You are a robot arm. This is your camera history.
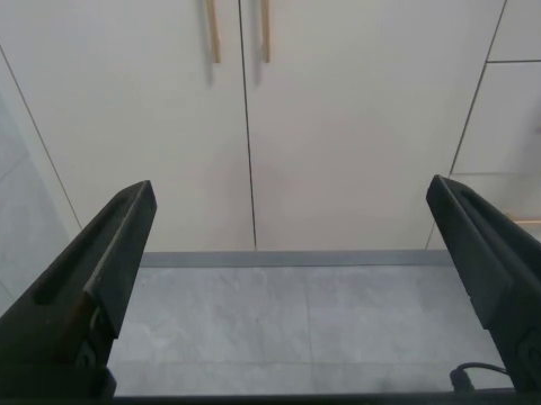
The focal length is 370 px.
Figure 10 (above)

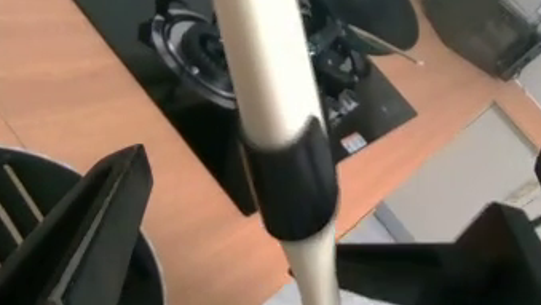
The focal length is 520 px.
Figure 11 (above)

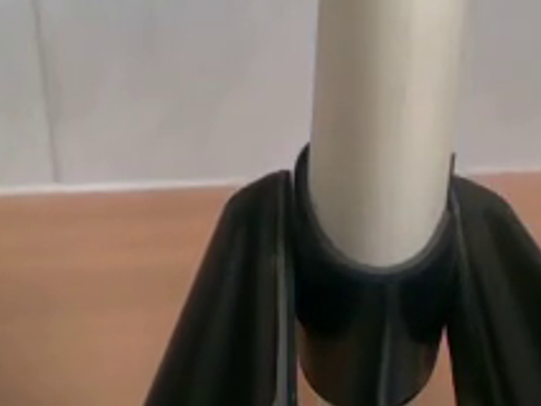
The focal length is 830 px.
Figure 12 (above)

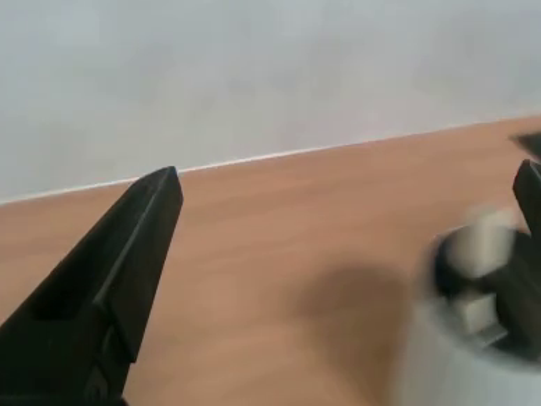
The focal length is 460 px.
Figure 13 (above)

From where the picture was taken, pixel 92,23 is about 25.1 in away.
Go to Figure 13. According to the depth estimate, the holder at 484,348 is 11.5 in from the camera.
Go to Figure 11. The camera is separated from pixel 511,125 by 69.0 in.
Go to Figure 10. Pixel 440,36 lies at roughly 23.8 in from the camera.
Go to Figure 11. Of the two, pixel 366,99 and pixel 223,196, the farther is pixel 366,99.
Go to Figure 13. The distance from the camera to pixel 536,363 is 11.0 in.
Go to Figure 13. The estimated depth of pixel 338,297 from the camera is 22.5 in.
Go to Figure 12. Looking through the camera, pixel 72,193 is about 27.3 in away.
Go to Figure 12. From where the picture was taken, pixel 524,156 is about 31.5 in away.
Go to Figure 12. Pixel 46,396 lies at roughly 21.0 in from the camera.
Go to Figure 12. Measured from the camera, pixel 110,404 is 21.0 in away.
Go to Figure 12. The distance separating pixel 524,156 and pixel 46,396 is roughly 19.8 in.
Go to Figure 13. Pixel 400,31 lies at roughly 29.4 in from the camera.
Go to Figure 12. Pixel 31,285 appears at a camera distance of 24.0 in.
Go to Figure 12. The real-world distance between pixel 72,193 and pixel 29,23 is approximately 5.6 in.
